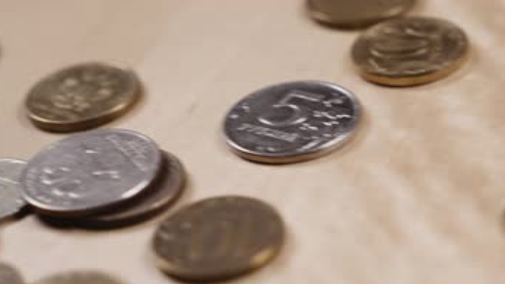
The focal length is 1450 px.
Input: Report the longest visible dimension of the blurred coin near [292, 121].
Output: 2.5 centimetres.
Input: What's the overall length of the coin near [91, 172]?
Output: 2.5 centimetres.
Input: Let me know the depth of the blurred coin near [292, 121].
Output: 26.1 centimetres.
